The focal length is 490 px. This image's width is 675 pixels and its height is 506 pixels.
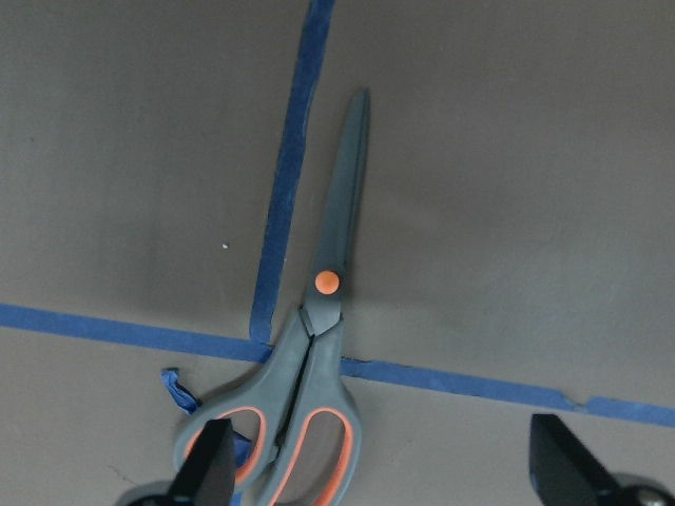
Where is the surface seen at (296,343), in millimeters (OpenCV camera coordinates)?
(-19, 39, 210)

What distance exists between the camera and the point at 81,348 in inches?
8.05

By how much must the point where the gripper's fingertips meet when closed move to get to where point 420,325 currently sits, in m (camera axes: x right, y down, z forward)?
(0.023, -0.026, 0.055)

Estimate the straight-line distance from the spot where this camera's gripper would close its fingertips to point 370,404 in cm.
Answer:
6.1

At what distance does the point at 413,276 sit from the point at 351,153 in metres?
0.059

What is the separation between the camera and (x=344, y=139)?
0.196 metres

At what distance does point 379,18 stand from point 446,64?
0.032 m

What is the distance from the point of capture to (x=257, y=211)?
20.0 cm

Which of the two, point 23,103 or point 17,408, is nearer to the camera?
point 23,103

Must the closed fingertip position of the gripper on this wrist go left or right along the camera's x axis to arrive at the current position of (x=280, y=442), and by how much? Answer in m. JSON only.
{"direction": "left", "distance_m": 0.040}

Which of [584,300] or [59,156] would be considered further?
[584,300]

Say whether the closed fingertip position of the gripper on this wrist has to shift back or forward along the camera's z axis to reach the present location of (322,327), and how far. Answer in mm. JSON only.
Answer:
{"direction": "forward", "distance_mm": 49}

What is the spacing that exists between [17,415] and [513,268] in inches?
8.79

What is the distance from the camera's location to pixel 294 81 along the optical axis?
191 millimetres

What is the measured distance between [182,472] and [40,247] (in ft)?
0.419

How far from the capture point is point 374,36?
190 mm

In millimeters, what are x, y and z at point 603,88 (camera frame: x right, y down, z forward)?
(108, -68, 201)

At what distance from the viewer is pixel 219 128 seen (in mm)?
192

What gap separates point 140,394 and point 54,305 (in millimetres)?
52

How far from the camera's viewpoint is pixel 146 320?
0.672 ft

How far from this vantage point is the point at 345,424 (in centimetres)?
22.0

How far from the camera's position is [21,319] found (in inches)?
7.86

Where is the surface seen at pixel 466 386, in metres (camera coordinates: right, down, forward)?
(0.057, 0.061, 0.223)

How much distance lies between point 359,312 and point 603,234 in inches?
4.44
